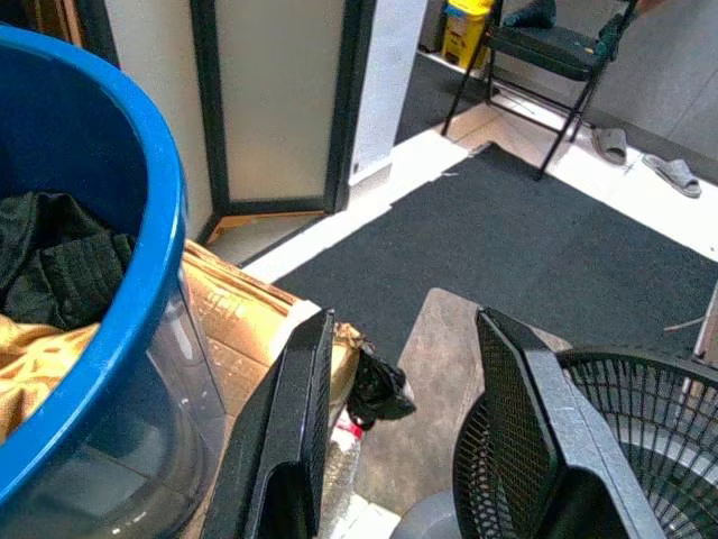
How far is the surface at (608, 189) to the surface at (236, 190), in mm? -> 1136 mm
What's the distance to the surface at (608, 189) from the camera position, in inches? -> 56.4 in
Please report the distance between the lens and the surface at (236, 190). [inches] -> 42.7 in
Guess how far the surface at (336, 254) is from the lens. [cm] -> 109.6 cm
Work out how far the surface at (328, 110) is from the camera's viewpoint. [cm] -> 101.7 cm
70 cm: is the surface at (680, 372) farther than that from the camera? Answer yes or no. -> no
